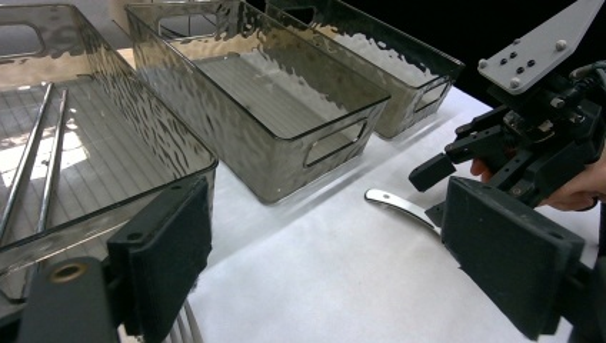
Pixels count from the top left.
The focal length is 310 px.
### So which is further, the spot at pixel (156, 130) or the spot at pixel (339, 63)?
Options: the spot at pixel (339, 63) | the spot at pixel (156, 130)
the spot at pixel (339, 63)

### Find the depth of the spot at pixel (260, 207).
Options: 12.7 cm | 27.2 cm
27.2 cm

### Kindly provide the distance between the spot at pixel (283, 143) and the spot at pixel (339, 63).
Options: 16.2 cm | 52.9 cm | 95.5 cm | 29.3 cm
16.2 cm

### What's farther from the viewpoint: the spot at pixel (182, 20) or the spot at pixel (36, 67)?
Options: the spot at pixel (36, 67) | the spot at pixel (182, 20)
the spot at pixel (182, 20)

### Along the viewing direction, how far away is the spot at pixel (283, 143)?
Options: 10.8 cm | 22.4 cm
22.4 cm

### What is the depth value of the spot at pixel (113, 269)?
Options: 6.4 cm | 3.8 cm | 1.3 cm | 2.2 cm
6.4 cm

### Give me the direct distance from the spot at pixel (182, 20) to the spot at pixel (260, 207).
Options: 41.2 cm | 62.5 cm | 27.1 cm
27.1 cm

